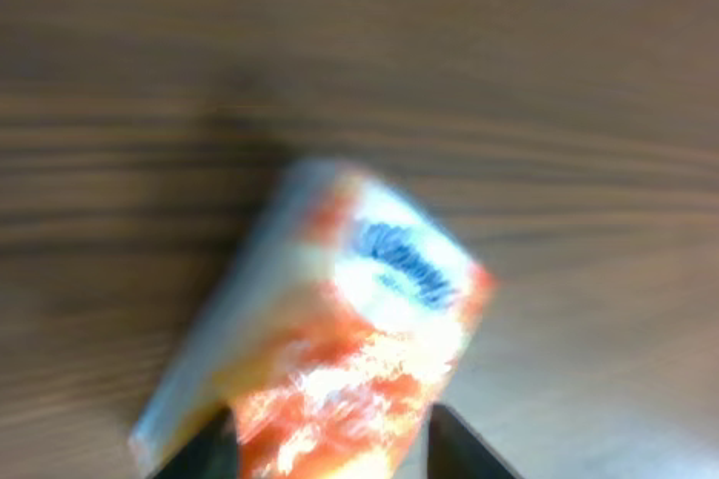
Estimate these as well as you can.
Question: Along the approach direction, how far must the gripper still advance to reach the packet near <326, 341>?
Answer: Approx. 1.2 centimetres.

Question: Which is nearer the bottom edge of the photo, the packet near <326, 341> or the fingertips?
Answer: The fingertips.

